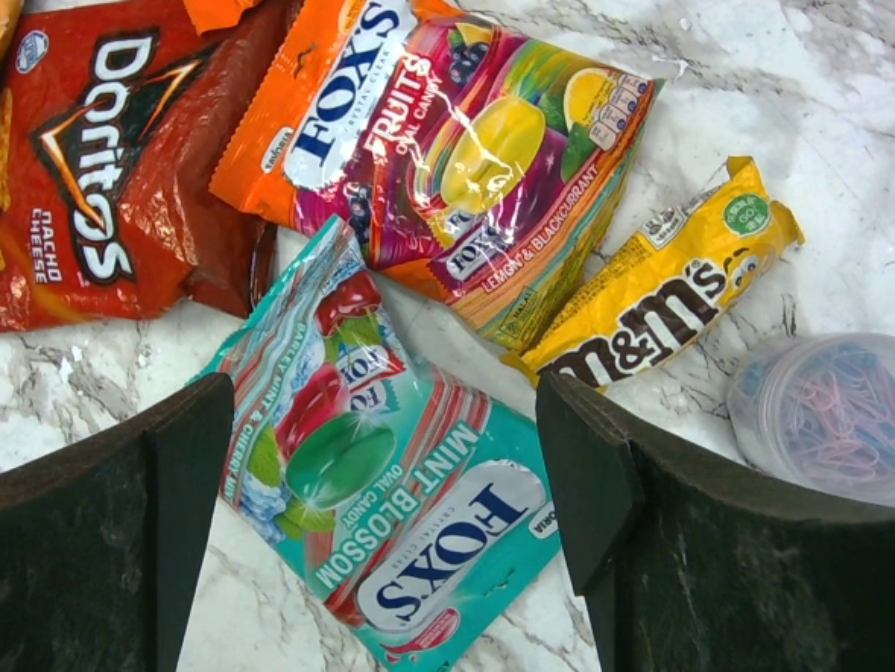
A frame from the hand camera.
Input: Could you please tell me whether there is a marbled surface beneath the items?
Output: Yes, there is.
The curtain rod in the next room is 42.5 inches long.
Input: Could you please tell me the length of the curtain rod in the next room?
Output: 42.5 inches
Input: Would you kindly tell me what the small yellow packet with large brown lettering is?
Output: It is a packet of M&M's.
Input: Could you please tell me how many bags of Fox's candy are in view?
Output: There are two bags of Fox's candy.
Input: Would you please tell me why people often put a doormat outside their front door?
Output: People use a doormat to wipe dirt and moisture off their shoes before going inside.
